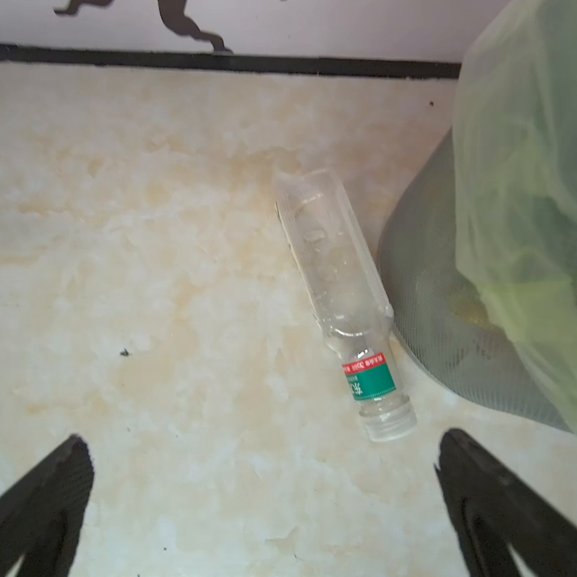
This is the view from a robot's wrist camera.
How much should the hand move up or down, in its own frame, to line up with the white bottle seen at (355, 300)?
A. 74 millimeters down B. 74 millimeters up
A

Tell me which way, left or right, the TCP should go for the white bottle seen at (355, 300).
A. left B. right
B

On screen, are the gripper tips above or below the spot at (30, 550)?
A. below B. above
B

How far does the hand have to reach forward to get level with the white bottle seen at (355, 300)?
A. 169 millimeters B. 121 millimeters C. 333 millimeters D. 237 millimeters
A

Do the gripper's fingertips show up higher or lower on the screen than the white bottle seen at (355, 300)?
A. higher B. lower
B

